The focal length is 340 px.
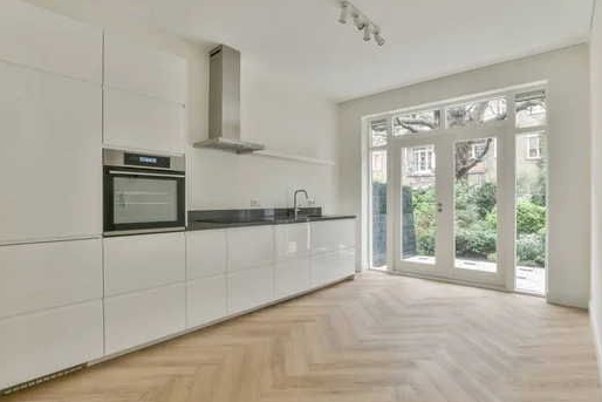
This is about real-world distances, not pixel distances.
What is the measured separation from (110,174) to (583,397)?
3.23 meters

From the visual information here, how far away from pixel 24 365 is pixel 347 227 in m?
3.60

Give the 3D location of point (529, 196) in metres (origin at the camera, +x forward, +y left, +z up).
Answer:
(4.03, -2.66, 0.05)

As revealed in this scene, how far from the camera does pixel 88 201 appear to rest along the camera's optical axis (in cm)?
222

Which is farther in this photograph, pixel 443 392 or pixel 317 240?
pixel 317 240

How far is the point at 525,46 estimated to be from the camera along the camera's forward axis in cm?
364

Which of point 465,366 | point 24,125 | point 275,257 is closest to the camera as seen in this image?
point 24,125

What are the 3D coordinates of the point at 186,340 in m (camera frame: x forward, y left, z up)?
(2.77, 0.94, -1.15)

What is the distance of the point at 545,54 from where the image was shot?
3813mm

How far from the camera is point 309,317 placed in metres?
3.34

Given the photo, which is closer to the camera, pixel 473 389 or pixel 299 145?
pixel 473 389

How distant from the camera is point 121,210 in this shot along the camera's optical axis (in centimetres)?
239

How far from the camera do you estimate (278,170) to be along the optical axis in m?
4.53

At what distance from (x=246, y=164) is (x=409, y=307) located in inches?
95.7

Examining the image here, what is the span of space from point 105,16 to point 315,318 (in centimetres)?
329

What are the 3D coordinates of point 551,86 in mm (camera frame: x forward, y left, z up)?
(3784, -2714, 1247)

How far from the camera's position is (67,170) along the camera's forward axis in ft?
6.97

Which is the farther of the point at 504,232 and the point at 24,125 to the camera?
the point at 504,232

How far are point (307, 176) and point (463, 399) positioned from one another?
3.49 m

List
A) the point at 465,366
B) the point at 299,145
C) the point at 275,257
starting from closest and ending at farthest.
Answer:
the point at 465,366, the point at 275,257, the point at 299,145

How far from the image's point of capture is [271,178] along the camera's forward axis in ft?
14.5

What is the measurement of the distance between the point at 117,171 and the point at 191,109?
138 cm

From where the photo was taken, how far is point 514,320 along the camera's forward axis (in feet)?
10.5
